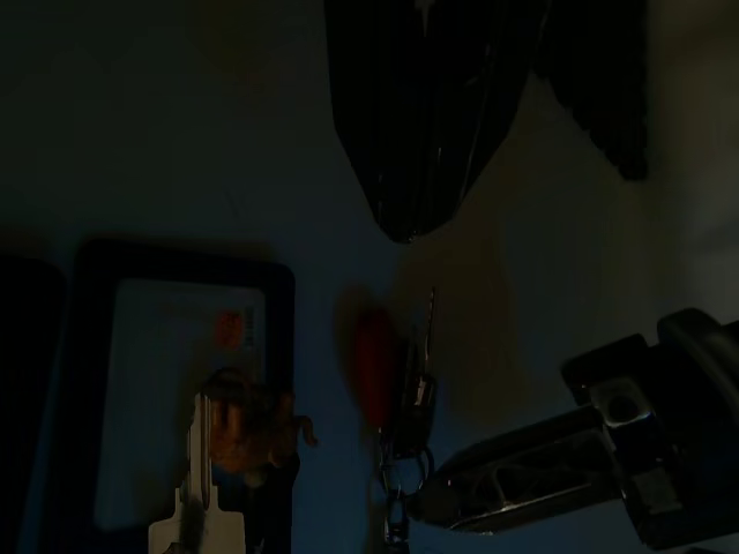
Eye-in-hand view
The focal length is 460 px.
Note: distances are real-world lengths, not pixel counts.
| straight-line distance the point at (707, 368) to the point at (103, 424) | 19 cm |
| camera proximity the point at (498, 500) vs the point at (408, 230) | the point at (408, 230) |
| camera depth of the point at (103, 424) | 13 cm |
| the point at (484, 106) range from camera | 7 cm |
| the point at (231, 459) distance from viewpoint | 14 cm |
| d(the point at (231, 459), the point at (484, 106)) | 12 cm |
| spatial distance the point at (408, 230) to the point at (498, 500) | 11 cm |
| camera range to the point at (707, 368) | 15 cm |
